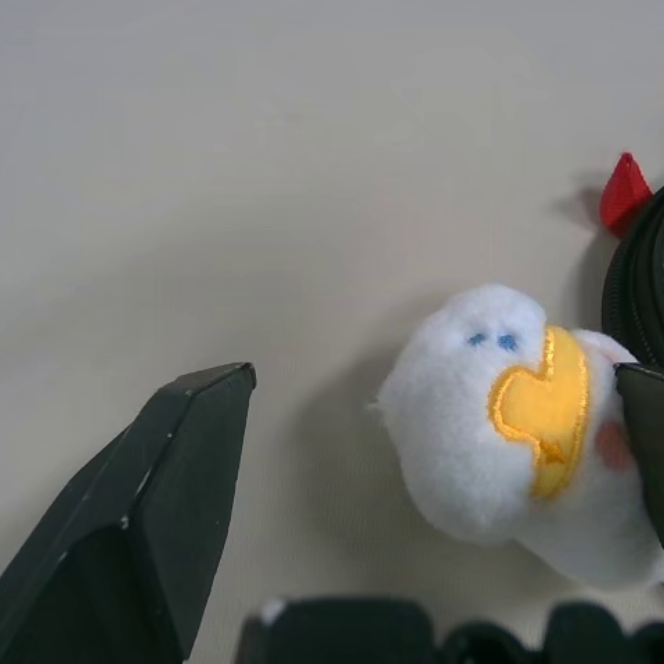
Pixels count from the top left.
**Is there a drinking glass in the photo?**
No, there is no drinking glass in view.

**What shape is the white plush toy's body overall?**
Rounded and lumpy

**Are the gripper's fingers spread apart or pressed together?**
The gripper's fingers are spread apart.

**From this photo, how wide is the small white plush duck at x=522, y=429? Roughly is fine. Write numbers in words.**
four centimetres

